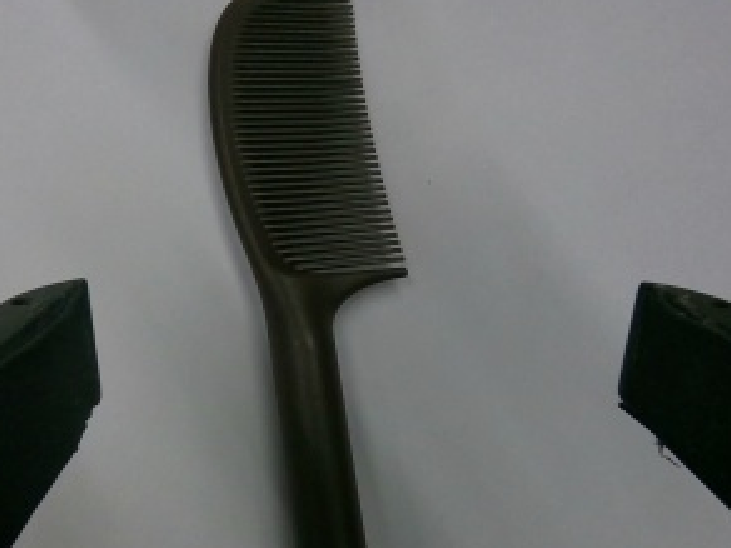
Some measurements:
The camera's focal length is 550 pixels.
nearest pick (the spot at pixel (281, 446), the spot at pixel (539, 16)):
The spot at pixel (281, 446).
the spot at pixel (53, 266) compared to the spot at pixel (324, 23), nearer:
The spot at pixel (53, 266).
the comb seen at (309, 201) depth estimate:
16.5 cm.
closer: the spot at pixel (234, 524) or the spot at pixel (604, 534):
The spot at pixel (234, 524).
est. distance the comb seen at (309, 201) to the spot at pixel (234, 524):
9.5 cm.
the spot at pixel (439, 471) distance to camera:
16.9 cm.
